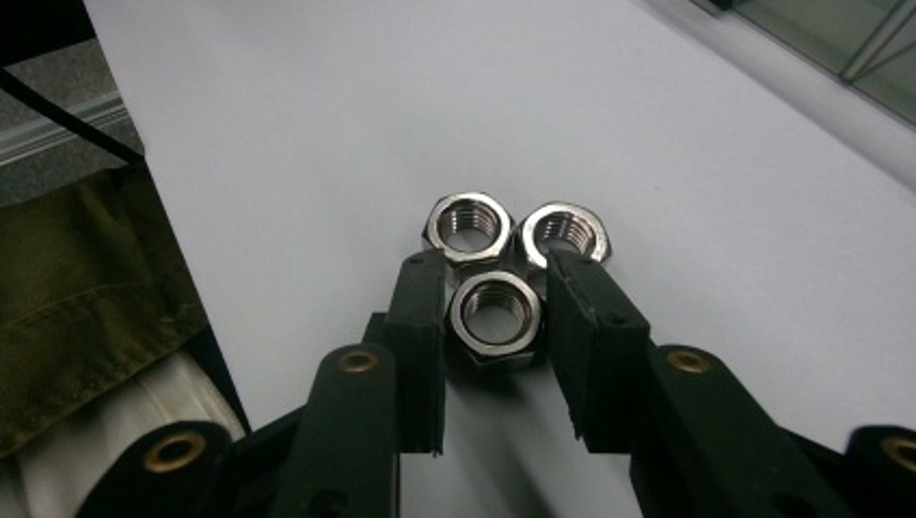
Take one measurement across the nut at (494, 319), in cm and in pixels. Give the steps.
Physical span ≈ 2.0 cm
Endpoints: (494, 273), (494, 370)
Apparent span = 370 - 273 = 97 px
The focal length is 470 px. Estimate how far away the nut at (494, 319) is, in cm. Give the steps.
Distance = focal length × physical span / apparent span = 470 × 2.0 / 97 = 9.7 cm
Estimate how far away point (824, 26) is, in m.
0.150
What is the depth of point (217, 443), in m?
0.056
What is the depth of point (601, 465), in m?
0.100
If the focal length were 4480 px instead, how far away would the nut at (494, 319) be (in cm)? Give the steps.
Distance = focal length × physical span / apparent span = 4480 × 2.0 / 97 = 92.4 cm
